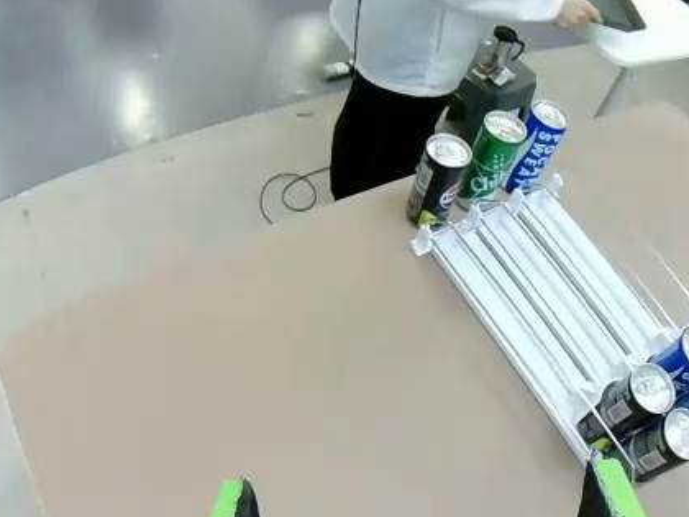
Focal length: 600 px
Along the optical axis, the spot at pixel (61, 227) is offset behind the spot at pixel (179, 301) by 1.031 meters.
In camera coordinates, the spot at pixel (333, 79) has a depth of 2.220 meters.
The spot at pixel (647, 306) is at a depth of 0.714 meters.
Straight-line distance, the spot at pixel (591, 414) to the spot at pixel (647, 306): 0.233 meters.
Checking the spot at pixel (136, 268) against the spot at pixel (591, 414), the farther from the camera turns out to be the spot at pixel (136, 268).
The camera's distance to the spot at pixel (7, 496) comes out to 1.187 meters.
